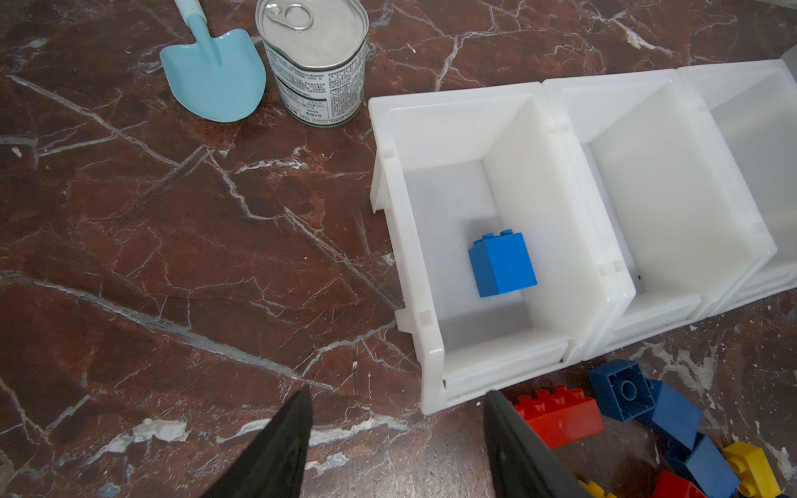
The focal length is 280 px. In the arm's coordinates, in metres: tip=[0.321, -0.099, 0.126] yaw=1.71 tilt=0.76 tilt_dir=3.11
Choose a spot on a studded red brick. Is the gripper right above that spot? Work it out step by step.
Studded red brick: at (556, 414)
Spot straight below the gripper: (368, 368)
Offset right in the image ~ 0.126 m
Offset up in the image ~ -0.028 m
Image right, in the arm's axes = (cos(yaw), sin(yaw)) = (cos(1.71), sin(1.71)) = (-0.139, 0.990)
Image up, in the arm's axes = (-sin(yaw), cos(yaw)) = (-0.990, -0.139)
Move = offset right * image right + offset up * image up = 0.126 * (-0.139, 0.990) + (-0.028) * (-0.990, -0.139) = (0.010, 0.129) m
New position = tip + move = (0.321, -0.099) + (0.010, 0.129) = (0.331, 0.030) m
Distance to move = sqrt(0.010**2 + 0.129**2) = 0.129 m
Lined up (within 0.02 m)? 0.129 >= 0.02, so no
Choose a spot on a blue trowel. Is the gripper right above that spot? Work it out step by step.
Blue trowel: at (213, 73)
Spot straight below the gripper: (368, 368)
Offset right in the image ~ -0.138 m
Offset up in the image ~ 0.221 m
Image right, in the arm's axes = (cos(yaw), sin(yaw)) = (cos(1.71), sin(1.71)) = (-0.139, 0.990)
Image up, in the arm's axes = (-sin(yaw), cos(yaw)) = (-0.990, -0.139)
Move = offset right * image right + offset up * image up = -0.138 * (-0.139, 0.990) + 0.221 * (-0.990, -0.139) = (-0.200, -0.167) m
New position = tip + move = (0.321, -0.099) + (-0.200, -0.167) = (0.121, -0.266) m
Distance to move = sqrt((-0.200)**2 + (-0.167)**2) = 0.261 m
Lined up (within 0.02 m)? 0.261 >= 0.02, so no
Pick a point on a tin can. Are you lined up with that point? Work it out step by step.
Tin can: at (314, 56)
Spot straight below the gripper: (368, 368)
Offset right in the image ~ -0.047 m
Offset up in the image ~ 0.193 m
Image right, in the arm's axes = (cos(yaw), sin(yaw)) = (cos(1.71), sin(1.71)) = (-0.139, 0.990)
Image up, in the arm's axes = (-sin(yaw), cos(yaw)) = (-0.990, -0.139)
Move = offset right * image right + offset up * image up = -0.047 * (-0.139, 0.990) + 0.193 * (-0.990, -0.139) = (-0.185, -0.073) m
New position = tip + move = (0.321, -0.099) + (-0.185, -0.073) = (0.136, -0.172) m
Distance to move = sqrt((-0.185)**2 + (-0.073)**2) = 0.199 m
Lined up (within 0.02 m)? 0.199 >= 0.02, so no
